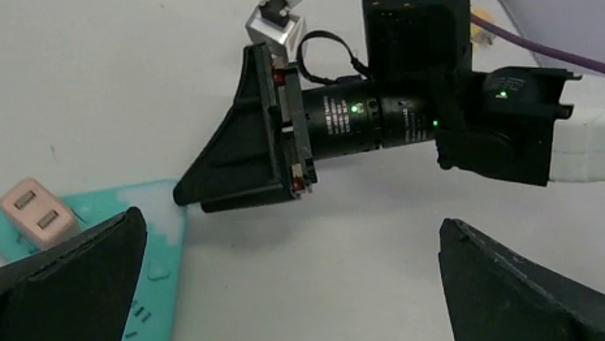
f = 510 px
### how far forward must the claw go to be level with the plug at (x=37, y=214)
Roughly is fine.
8 centimetres

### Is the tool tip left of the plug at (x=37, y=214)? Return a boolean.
False

